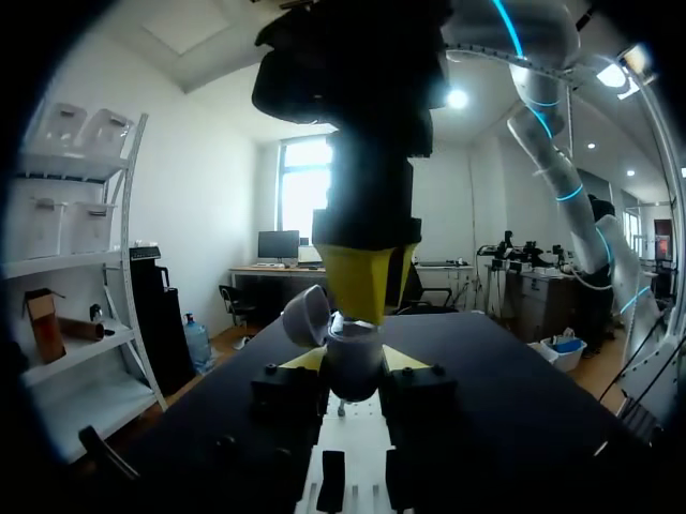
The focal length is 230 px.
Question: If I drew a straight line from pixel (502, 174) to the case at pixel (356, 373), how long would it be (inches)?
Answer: 110.2in

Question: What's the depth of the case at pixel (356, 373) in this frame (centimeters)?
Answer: 9.3cm

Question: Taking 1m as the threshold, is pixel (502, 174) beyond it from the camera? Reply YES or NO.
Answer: YES

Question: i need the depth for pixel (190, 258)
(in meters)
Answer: 1.695m

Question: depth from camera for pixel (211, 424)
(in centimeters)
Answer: 20.0cm

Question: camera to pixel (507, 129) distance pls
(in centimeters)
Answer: 185.1cm

